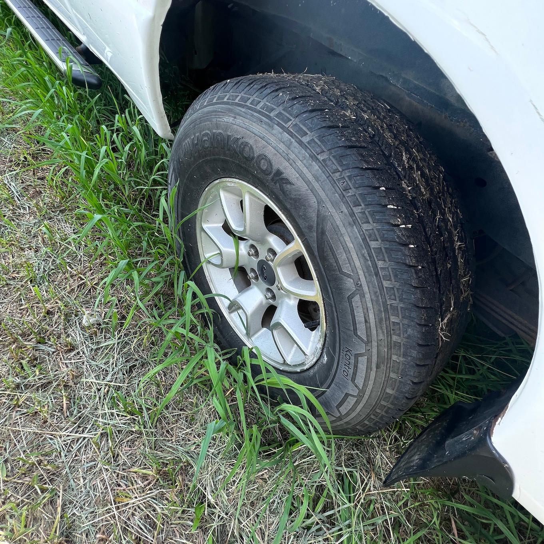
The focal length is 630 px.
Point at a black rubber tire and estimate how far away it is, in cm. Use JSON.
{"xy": [343, 230], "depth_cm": 118.8}
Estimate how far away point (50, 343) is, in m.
1.66
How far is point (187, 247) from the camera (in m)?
1.68
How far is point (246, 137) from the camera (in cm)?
129.9
